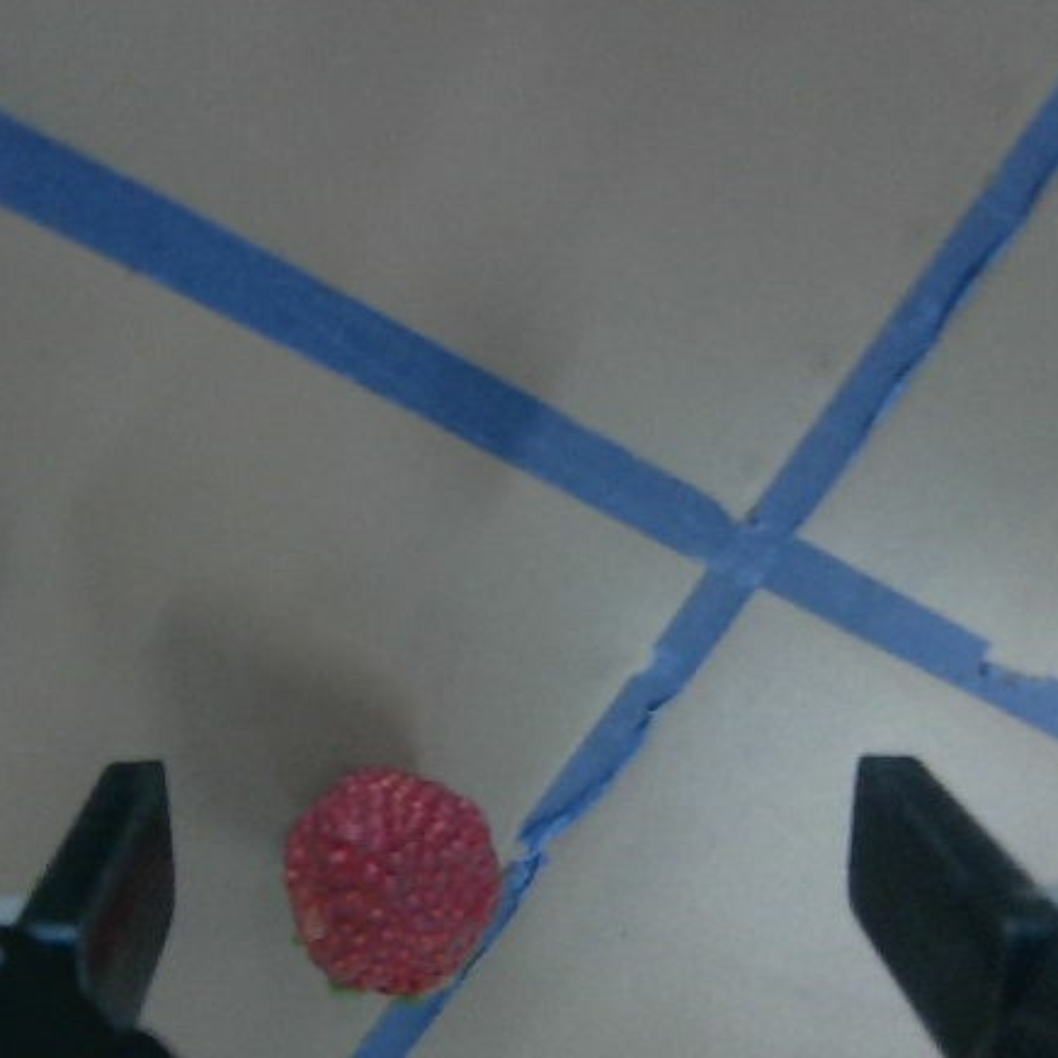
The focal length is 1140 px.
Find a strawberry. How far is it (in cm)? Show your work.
Pixel: (394, 882)
Edge pixels: (393, 770), (393, 996)
Apparent size = 996 - 770 = 226 px
Real size ~ 3.1 cm
Depth = focal length * real size / apparent size = 1140 * 3.1 / 226 = 15.6 cm
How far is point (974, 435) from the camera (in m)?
0.176
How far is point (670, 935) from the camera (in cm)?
20.9
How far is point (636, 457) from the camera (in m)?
0.164
